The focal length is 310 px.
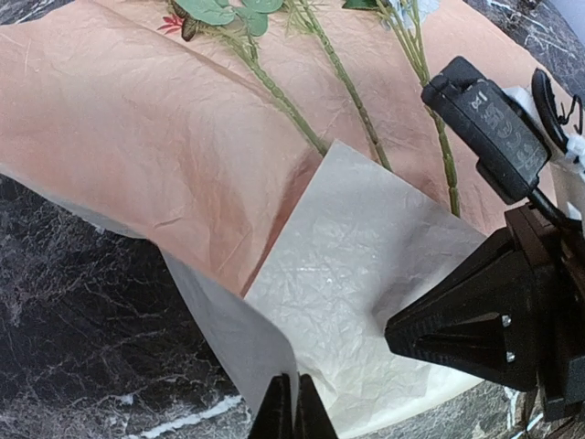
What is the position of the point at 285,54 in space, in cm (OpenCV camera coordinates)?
(0.1, -12.4, 21.2)

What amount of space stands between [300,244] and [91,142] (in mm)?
155

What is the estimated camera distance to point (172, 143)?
187 mm

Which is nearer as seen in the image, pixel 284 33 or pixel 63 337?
pixel 63 337

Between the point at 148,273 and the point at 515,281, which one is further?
the point at 148,273

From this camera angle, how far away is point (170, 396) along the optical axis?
150mm

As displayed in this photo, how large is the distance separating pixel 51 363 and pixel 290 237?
0.172 m

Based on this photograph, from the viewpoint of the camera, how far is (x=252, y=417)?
6.00 inches

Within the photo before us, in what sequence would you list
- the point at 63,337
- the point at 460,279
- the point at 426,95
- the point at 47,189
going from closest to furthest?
the point at 426,95 → the point at 460,279 → the point at 63,337 → the point at 47,189

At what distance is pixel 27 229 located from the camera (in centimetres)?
16.2

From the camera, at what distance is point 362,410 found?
0.491 ft

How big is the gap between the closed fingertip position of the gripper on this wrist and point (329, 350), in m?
0.074

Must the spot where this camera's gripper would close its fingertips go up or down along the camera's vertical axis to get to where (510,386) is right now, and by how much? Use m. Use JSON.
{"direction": "down", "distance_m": 0.022}

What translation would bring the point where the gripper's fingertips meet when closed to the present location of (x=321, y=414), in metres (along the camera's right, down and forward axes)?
(0.007, -0.006, -0.025)

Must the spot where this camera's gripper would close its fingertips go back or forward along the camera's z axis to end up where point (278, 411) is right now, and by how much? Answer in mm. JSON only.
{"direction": "back", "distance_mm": 23}

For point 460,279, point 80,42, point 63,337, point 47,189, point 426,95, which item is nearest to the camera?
point 426,95

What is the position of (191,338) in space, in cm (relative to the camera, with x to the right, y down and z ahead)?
(-5.1, 6.5, 16.0)

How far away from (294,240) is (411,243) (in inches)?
2.72

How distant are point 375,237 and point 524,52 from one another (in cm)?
33.8

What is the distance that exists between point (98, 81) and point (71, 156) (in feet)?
0.211

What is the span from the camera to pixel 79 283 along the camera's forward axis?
0.159 meters

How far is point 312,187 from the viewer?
0.187 metres

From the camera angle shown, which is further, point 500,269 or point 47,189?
point 47,189

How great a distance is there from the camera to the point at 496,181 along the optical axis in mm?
91

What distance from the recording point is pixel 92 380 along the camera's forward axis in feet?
0.478

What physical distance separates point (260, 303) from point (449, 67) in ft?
0.467

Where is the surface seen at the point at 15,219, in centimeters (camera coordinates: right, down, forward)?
(-18.7, -0.1, 16.2)
